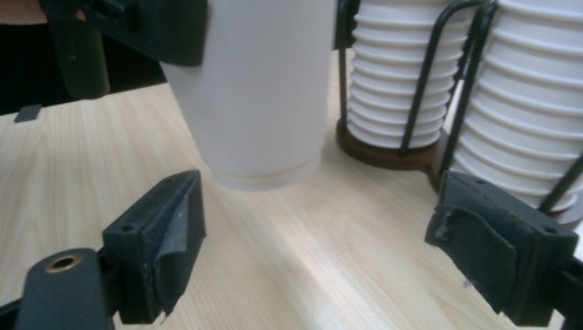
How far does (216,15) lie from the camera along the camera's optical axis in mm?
85

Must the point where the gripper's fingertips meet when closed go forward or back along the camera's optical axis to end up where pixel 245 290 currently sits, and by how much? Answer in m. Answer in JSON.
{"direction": "forward", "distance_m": 0.052}

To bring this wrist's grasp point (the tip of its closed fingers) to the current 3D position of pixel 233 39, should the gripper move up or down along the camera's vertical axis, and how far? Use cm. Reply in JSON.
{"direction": "up", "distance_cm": 4.6}

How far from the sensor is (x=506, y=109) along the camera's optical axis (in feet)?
0.579

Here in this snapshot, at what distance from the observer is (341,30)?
245 millimetres

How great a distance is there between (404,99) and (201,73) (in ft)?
0.581

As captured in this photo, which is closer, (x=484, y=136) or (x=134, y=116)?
(x=484, y=136)

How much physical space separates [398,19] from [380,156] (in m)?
0.104

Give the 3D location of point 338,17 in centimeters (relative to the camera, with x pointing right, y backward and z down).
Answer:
(4.0, -24.4, -12.2)

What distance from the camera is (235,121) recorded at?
109 mm

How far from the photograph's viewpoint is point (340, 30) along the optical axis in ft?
0.809

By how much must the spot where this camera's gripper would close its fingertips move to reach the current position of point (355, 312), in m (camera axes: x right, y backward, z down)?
(0.025, -0.041, 0.068)

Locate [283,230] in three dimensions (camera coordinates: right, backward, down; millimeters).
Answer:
(-4, -200, 43)

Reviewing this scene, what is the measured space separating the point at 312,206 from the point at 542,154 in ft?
0.466

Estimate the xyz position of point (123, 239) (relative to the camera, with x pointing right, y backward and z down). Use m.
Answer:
(-0.035, -0.063, 0.016)

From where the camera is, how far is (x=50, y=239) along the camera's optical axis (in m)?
0.194

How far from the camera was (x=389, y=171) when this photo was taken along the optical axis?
0.254 m

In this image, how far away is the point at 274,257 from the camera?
0.182 m

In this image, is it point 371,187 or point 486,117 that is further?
point 371,187

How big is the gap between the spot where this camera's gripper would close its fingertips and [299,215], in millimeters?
103

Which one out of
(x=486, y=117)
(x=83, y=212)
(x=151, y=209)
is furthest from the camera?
(x=83, y=212)

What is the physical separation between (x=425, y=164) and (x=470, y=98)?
0.067 m

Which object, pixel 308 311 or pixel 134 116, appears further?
pixel 134 116

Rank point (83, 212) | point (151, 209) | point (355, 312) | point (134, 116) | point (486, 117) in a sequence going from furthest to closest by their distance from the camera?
point (134, 116)
point (83, 212)
point (486, 117)
point (355, 312)
point (151, 209)

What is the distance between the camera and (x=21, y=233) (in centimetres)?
19.9

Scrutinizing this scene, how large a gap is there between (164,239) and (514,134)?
0.198 m
